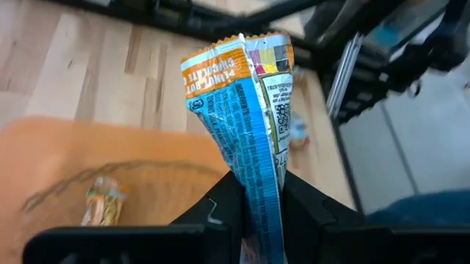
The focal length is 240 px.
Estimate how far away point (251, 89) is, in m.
0.08
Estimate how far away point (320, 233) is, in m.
0.06
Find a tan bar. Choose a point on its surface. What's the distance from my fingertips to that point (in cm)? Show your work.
Where the fingertips would meet: pixel (259, 176), depth ≈ 11.0 cm
Tan bar: pixel (103, 203), depth ≈ 22.2 cm
Forward = object depth - fingertip depth = 22.2 - 11.0 = 11.2 cm
Right of the fingertips ≈ -13.5 cm
Down from the fingertips ≈ 4.6 cm
Distance = √(forward² + right² + down²) = √(11.2² + (-13.5)² + 4.6²) = 18.1 cm
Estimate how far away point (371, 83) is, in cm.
55.0
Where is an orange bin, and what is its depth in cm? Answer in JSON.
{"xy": [147, 184], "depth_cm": 26.7}
